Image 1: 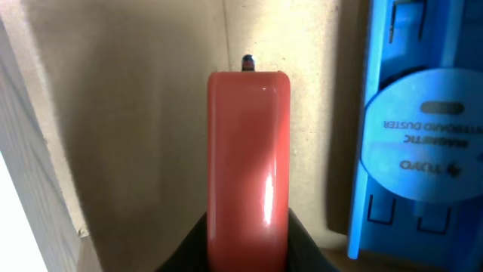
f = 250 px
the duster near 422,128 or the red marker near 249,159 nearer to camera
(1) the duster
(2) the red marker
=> (2) the red marker
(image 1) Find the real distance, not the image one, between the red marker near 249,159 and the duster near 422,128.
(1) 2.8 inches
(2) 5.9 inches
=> (1) 2.8 inches
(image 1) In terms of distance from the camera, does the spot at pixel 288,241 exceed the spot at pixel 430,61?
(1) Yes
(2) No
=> (2) No
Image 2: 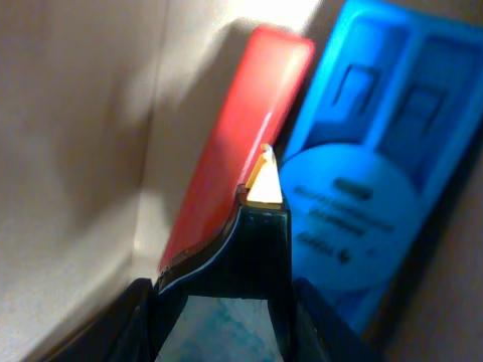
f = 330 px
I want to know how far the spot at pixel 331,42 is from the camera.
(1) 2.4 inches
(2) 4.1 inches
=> (2) 4.1 inches
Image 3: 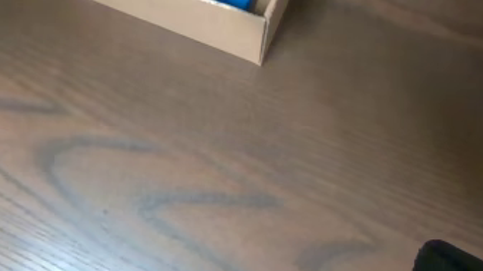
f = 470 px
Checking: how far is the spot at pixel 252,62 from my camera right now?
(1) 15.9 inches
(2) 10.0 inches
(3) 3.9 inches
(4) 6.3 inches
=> (1) 15.9 inches
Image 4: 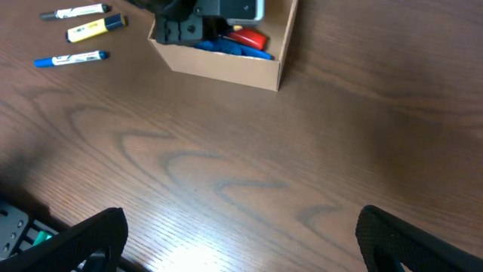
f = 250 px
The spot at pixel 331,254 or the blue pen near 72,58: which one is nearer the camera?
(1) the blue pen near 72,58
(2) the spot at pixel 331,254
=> (2) the spot at pixel 331,254
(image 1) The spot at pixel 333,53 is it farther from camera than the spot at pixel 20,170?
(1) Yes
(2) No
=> (2) No
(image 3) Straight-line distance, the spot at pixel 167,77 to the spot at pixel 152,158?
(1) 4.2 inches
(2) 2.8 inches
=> (2) 2.8 inches
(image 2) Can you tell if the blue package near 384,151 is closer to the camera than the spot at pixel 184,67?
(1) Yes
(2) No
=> (1) Yes
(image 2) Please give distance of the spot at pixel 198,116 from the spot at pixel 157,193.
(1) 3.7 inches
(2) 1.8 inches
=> (2) 1.8 inches
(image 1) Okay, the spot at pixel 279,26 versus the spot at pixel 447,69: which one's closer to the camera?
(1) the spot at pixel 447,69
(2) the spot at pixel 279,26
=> (1) the spot at pixel 447,69
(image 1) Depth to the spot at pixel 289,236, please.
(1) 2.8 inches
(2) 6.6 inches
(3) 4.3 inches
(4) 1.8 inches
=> (1) 2.8 inches
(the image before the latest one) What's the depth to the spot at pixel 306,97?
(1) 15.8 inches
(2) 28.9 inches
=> (1) 15.8 inches
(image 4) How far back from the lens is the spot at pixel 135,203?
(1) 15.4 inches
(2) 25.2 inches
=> (1) 15.4 inches
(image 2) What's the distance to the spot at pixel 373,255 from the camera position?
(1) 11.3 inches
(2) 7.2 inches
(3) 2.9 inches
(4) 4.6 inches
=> (4) 4.6 inches
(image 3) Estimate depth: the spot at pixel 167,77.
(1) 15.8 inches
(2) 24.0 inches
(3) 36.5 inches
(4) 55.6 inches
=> (1) 15.8 inches
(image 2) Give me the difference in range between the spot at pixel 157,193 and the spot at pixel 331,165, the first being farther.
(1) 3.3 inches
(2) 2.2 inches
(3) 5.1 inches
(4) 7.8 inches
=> (2) 2.2 inches
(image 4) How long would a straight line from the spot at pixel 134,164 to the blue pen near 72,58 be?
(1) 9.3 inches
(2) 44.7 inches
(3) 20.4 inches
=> (1) 9.3 inches
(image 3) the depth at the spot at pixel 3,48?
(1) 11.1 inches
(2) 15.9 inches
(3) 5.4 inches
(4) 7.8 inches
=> (2) 15.9 inches
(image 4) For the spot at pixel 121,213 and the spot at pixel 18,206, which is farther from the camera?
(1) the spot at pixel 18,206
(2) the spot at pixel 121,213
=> (1) the spot at pixel 18,206
